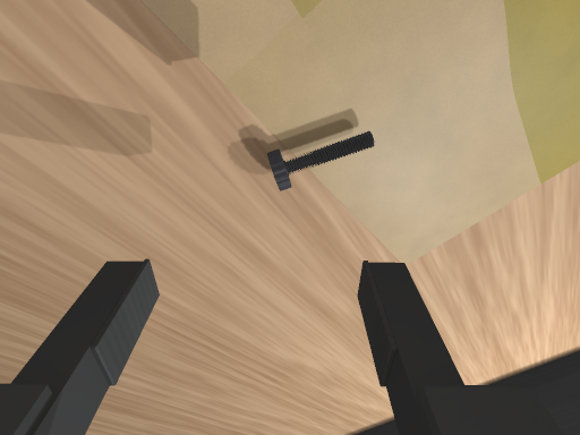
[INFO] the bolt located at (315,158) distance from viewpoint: 145 mm.
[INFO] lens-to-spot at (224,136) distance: 144 mm.
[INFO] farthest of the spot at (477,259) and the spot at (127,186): The spot at (477,259).
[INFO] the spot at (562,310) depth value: 318 mm.
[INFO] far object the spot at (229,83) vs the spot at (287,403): The spot at (287,403).
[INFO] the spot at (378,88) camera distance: 141 mm.
